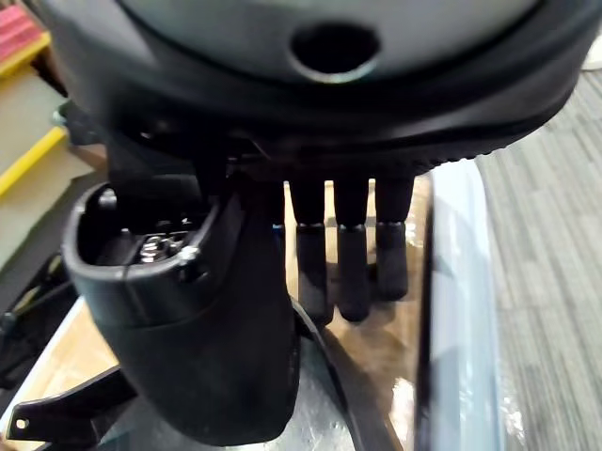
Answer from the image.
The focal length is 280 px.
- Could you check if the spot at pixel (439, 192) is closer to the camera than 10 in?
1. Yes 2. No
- 1
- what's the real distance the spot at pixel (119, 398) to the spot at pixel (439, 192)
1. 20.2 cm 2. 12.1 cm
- 1
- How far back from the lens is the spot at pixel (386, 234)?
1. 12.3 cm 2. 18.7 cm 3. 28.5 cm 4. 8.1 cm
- 1
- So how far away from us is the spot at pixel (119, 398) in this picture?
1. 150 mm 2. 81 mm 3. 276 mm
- 1
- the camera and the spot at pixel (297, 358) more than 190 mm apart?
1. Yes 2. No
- 2
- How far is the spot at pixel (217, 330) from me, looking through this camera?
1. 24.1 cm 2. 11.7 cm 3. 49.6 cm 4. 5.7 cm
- 4
